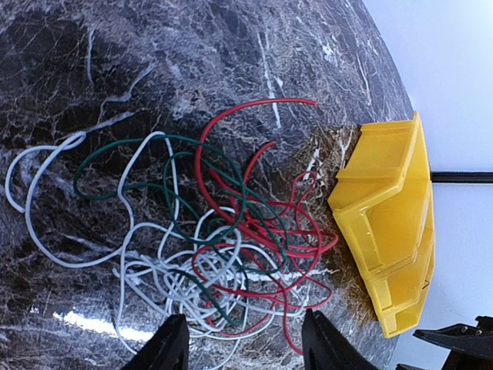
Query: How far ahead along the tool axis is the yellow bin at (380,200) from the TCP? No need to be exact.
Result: Roughly 127 millimetres.
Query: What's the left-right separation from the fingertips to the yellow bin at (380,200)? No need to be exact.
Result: Right 121 millimetres.
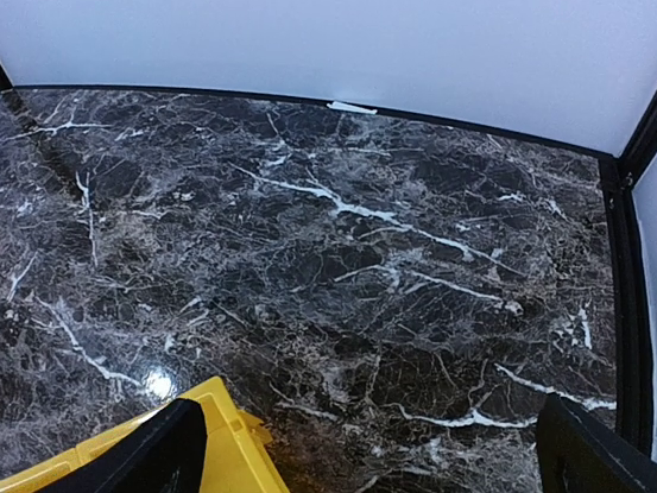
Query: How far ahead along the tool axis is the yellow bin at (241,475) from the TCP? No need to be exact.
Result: Roughly 52 millimetres.
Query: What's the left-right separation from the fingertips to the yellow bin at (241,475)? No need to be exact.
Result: Left 75 millimetres.
